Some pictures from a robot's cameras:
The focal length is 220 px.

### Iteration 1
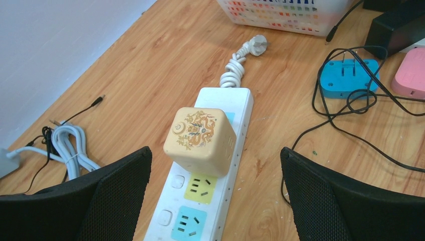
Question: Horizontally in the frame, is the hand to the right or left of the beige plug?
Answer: Right.

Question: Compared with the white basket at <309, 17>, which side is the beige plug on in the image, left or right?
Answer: Left.


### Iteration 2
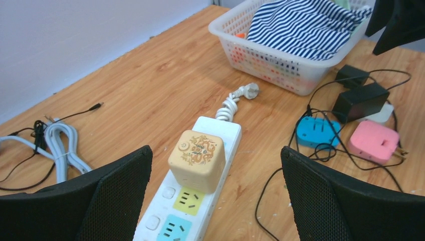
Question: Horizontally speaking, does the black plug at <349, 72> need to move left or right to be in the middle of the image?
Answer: Left.

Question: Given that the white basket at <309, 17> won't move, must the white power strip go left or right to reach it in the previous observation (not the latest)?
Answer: Right.

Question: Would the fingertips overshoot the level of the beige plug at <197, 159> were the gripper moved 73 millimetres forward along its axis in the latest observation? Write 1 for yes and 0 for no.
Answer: 1

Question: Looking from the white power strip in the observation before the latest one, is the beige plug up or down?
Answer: Down.

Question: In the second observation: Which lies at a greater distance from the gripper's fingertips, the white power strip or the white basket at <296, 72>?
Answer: The white basket.

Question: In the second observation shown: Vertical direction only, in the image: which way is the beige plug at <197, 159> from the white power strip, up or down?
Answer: Up.

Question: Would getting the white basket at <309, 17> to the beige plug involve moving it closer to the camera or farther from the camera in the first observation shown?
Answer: Closer.

